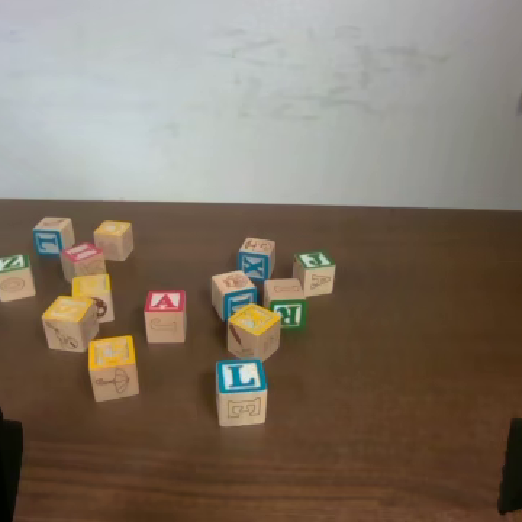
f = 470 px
What is the depth value of the yellow block at pixel (x=112, y=353)?
A: 200 mm B: 322 mm C: 125 mm
B: 322 mm
How far does the camera sit from the cube at pixel (x=239, y=374)?
A: 492 mm B: 304 mm
B: 304 mm
Would the cube at pixel (x=239, y=374) make it through a 16 mm-wide passage?
A: No B: Yes
A: No
